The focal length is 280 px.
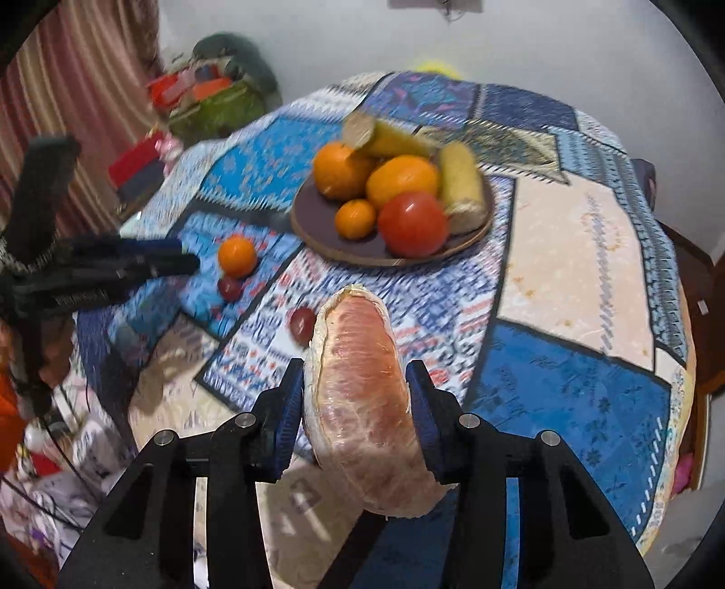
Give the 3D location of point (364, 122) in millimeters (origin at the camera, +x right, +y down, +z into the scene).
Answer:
(8, -141, 191)

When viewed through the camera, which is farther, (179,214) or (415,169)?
(179,214)

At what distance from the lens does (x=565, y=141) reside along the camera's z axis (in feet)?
1.03

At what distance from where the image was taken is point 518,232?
8.71 inches

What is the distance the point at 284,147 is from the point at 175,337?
1.005ft

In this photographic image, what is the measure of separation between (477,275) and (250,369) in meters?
0.18

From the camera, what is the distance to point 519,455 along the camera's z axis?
6.2 cm

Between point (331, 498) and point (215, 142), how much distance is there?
52.2 cm

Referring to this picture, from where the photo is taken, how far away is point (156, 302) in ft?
0.77

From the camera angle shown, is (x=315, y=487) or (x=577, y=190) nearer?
(x=315, y=487)

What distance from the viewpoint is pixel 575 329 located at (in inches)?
6.45

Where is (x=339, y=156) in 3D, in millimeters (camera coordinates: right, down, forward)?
(-14, -132, 234)

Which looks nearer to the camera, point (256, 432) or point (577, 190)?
point (256, 432)

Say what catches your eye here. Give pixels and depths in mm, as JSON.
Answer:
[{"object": "brown round plate", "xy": [317, 236], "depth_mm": 232}, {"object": "peeled pink pomelo wedge", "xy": [362, 408], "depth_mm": 99}]

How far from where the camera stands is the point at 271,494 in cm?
12.4

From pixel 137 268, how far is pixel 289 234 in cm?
14.9

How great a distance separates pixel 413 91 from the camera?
44.6cm

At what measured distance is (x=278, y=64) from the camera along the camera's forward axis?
1.11m
